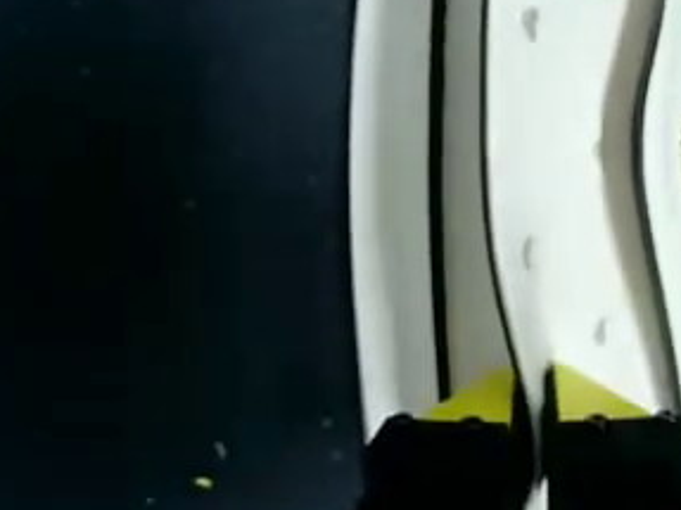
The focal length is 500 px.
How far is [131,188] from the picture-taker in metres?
0.110

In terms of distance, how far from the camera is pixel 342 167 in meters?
0.132

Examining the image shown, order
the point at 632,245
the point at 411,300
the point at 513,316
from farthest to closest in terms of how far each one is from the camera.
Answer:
the point at 411,300 → the point at 632,245 → the point at 513,316

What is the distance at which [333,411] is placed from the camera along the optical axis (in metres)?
0.132

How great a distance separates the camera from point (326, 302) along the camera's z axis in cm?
13.1

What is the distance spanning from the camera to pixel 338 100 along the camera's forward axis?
5.12 inches

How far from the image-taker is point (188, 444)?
11.6 cm

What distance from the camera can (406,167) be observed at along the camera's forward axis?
0.448 ft

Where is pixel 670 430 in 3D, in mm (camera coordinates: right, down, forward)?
(49, 31, 65)

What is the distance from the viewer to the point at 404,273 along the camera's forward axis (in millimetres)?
138

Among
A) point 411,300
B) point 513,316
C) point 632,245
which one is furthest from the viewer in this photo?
point 411,300

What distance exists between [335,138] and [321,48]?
0.024 metres

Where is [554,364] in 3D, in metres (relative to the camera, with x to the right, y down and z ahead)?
(0.045, 0.025, 0.101)

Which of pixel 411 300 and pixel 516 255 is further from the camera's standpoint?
pixel 411 300

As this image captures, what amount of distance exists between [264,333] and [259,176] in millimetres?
38

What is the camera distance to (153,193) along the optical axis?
4.43 inches

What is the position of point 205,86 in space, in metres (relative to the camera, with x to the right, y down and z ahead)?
(-0.035, -0.038, 0.116)

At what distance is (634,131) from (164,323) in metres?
0.128

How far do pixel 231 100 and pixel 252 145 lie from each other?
1.2 cm

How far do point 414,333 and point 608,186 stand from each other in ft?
0.215

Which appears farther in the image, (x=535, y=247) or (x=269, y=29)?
(x=269, y=29)

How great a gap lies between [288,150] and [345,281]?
0.037m
